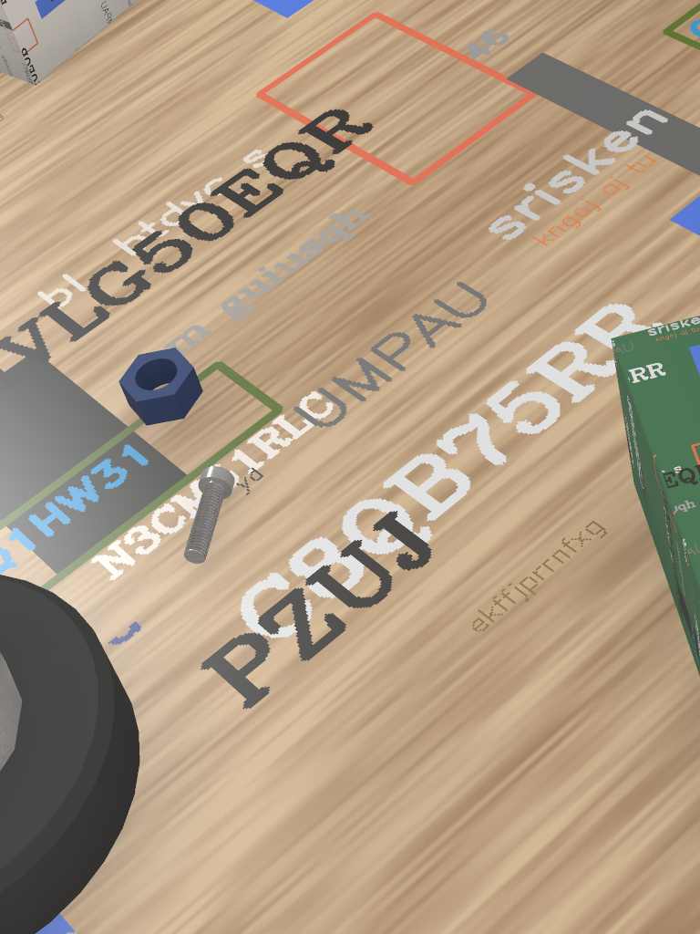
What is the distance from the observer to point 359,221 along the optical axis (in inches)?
30.23

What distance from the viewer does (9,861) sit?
55.2 centimetres

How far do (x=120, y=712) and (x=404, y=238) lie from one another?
9.93 inches

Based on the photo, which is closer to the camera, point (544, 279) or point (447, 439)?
point (447, 439)

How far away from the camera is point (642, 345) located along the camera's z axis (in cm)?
58.5

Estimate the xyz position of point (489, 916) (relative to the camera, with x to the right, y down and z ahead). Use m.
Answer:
(0.041, 0.131, 0.545)

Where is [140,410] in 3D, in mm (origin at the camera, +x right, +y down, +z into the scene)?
(-79, -21, 708)

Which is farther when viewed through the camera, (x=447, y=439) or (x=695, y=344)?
(x=447, y=439)

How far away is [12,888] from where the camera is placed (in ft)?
1.812

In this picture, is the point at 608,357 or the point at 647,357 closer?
the point at 647,357

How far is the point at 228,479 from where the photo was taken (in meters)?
0.673

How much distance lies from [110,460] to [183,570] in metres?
0.067

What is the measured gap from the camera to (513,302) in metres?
0.716

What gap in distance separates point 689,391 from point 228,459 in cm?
19.5

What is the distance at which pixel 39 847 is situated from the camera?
0.555 meters

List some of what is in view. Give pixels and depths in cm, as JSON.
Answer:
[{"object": "nut", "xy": [155, 376], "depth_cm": 72.4}]

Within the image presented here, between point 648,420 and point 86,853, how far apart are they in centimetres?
21.6

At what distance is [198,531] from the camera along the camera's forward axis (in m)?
0.659
